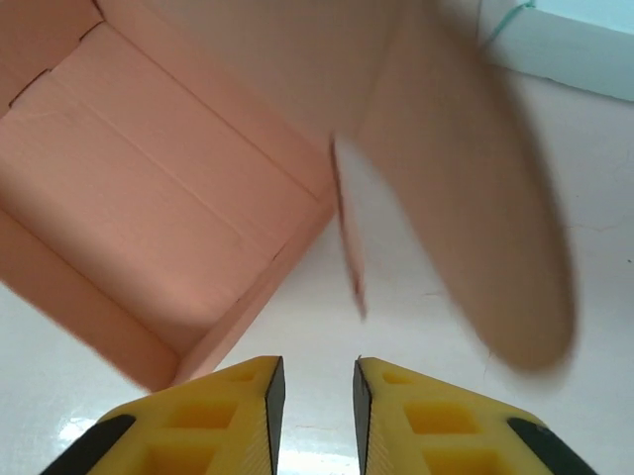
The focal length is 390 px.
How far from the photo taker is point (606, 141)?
0.209 meters

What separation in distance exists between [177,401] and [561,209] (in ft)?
0.688

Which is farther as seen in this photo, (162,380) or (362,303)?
(362,303)

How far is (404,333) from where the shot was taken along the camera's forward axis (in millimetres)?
192

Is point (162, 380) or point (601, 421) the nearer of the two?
point (162, 380)

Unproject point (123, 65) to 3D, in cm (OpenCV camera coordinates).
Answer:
(-9.4, -8.5, 19.0)

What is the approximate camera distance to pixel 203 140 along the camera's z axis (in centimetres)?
19.0

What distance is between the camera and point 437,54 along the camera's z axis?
204 mm

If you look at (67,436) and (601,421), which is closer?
(67,436)

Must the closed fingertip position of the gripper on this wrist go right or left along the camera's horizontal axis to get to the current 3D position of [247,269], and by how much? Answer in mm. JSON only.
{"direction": "left", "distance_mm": 34}

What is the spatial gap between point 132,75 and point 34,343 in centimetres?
13.5

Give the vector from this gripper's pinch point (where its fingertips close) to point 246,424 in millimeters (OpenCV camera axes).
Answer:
(-13, -3, -31)

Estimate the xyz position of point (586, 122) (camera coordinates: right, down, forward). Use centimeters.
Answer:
(14.7, -6.3, 20.9)

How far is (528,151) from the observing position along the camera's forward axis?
205mm

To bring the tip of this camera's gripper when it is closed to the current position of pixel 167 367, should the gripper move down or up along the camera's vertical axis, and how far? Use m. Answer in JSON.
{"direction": "down", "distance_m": 0.026}

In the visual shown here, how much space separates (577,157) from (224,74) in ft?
0.625

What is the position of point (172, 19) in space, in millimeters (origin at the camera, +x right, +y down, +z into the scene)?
(-71, -110, 194)

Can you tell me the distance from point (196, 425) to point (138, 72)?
0.178 metres

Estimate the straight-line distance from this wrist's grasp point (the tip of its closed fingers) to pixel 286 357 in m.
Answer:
0.097

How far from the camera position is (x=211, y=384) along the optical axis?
76 millimetres

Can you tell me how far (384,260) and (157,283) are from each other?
11.0 cm

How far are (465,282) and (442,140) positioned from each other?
2.92 inches

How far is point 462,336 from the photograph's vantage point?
0.194 meters

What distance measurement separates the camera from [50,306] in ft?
0.572

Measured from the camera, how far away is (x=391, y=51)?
0.202 m
